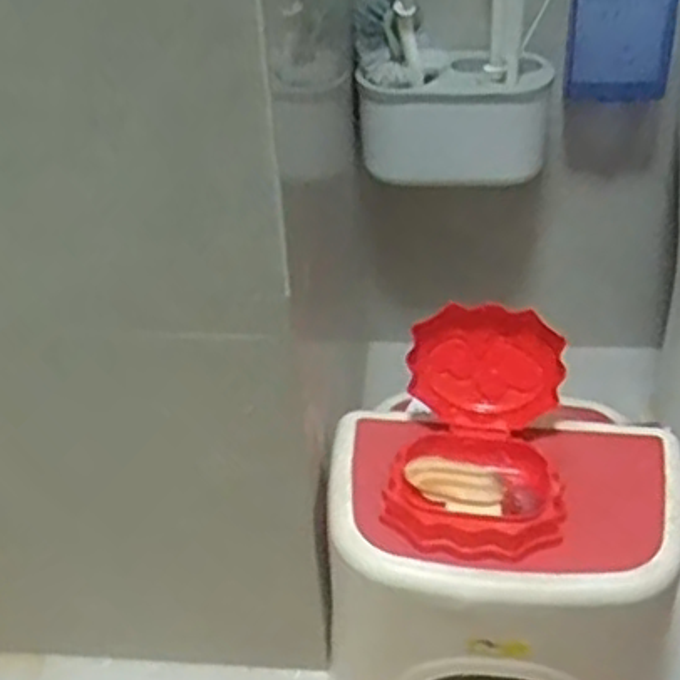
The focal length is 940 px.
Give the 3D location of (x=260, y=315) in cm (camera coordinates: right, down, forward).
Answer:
(-4.9, -1.5, 59.0)

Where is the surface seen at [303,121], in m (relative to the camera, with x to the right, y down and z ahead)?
(-0.035, -0.212, 0.934)

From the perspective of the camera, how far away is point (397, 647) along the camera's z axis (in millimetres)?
698

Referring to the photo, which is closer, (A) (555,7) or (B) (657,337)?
(A) (555,7)

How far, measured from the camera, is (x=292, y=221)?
1059mm

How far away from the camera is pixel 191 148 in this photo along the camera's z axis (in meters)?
0.51

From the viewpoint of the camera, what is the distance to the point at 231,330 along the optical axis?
0.59m

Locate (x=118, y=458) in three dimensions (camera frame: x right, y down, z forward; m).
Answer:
(-0.159, 0.085, 0.679)

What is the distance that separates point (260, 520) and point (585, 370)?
64.6 cm

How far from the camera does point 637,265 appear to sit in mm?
1106

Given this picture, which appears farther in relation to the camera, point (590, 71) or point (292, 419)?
point (590, 71)

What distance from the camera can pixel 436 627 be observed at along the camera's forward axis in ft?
2.24

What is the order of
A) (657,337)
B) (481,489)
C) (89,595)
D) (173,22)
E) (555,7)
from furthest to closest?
(657,337), (555,7), (89,595), (481,489), (173,22)

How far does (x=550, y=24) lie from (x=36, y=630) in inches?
29.22

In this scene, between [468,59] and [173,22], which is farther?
[468,59]

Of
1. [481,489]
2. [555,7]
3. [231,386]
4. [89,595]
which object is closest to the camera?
[231,386]

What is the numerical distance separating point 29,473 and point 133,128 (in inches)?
12.00

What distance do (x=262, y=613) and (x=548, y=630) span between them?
0.27 metres

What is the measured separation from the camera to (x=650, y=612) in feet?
2.15

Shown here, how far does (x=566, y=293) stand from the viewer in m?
1.18

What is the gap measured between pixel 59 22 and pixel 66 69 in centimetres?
2.4

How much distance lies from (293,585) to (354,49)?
0.50 metres

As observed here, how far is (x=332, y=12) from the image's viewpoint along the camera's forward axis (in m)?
0.90
